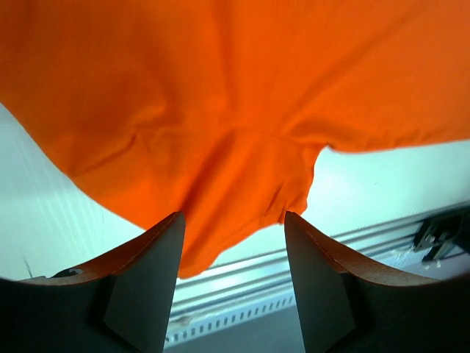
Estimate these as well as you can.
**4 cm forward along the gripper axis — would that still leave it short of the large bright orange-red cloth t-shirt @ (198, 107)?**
Yes

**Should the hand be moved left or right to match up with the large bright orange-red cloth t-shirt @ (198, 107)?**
left

